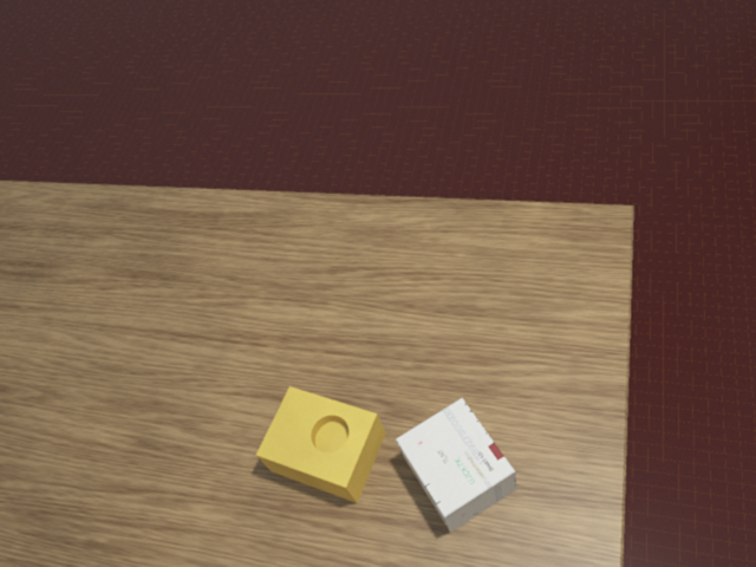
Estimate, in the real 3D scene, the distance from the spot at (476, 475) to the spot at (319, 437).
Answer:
roughly 0.12 metres
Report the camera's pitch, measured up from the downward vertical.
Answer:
roughly 35°
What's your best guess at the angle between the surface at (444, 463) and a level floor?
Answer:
roughly 0°
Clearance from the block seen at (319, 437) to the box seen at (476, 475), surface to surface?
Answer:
roughly 0.02 metres
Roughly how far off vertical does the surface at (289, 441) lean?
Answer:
roughly 90°
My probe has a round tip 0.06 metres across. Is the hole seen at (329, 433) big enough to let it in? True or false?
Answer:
false
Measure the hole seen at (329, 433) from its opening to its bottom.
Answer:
roughly 0.01 metres
